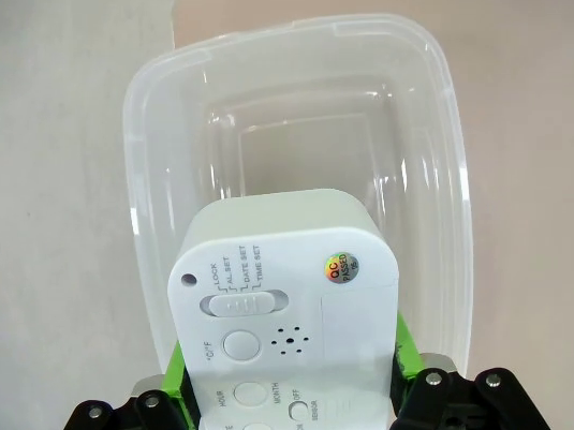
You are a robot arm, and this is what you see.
Tell me how far into the scene pixel [42, 165] sits, measured from the camera. Use centimetres. Its depth is about 142.6 centimeters.
The unwrapped clock at [285, 328] is how far from the camera, in centimetres? I'd say 11.7 centimeters.
I need to know: is pixel [126, 12] over 300 centimeters from the camera? no
Does the camera see pixel [289, 352] at a greater distance than pixel [475, 94]? no
How far does the camera sit from pixel [564, 367], in centimetres? Approximately 30.3 centimeters.
